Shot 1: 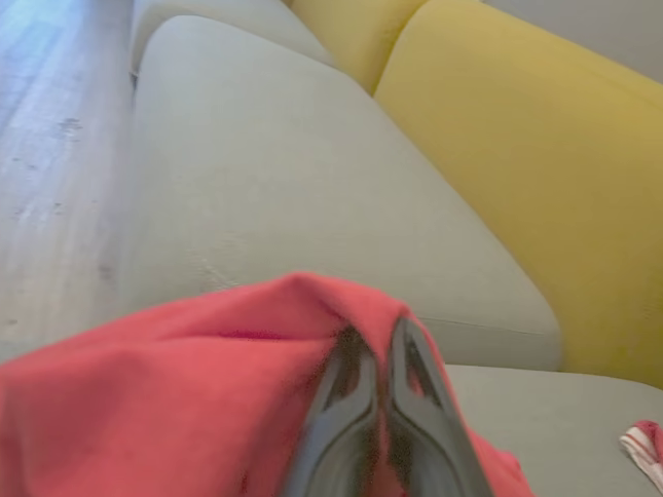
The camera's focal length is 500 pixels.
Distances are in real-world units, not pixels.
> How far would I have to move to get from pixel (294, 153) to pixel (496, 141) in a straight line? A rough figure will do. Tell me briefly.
467mm
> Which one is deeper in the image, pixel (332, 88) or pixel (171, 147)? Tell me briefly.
Looks like pixel (332, 88).
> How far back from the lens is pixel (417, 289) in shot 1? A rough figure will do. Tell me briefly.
Looks like 585mm.
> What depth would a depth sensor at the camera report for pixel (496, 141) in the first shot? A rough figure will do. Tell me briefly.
About 995mm from the camera.
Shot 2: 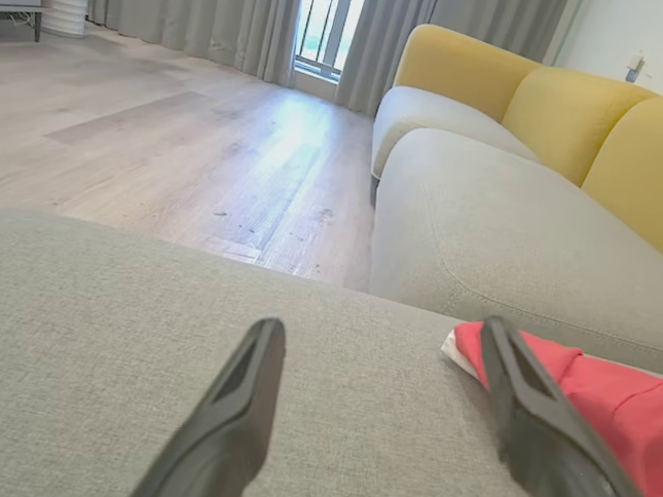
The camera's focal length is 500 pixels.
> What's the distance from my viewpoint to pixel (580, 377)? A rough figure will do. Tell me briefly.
Estimated at 273mm.
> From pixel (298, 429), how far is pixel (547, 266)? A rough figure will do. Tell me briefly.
Approximately 511mm.
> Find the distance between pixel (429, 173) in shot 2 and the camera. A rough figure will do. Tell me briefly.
Around 1035mm.
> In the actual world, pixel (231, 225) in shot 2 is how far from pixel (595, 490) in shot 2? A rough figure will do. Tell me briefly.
I'd say 1317mm.
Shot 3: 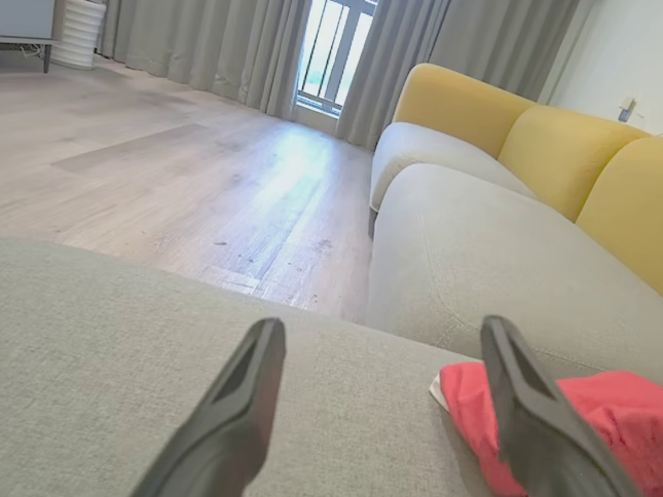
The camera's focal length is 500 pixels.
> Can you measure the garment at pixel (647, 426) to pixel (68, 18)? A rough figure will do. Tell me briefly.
Somewhere around 3227mm.
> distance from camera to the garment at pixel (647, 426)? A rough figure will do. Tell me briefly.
Somewhere near 205mm.
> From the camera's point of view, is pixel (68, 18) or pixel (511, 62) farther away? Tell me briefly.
Pixel (511, 62) is the farther one.
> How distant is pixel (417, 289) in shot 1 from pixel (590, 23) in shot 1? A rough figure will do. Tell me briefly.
Roughly 1059mm in a straight line.
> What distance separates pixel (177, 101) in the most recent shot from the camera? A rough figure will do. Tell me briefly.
I'd say 2994mm.
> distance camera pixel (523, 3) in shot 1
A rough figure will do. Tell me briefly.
Pixel (523, 3) in shot 1 sits about 1500mm away.
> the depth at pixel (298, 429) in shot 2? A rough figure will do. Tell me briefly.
Estimated at 245mm.
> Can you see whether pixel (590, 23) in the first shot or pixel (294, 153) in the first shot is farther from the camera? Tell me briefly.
Pixel (590, 23) in the first shot is further.
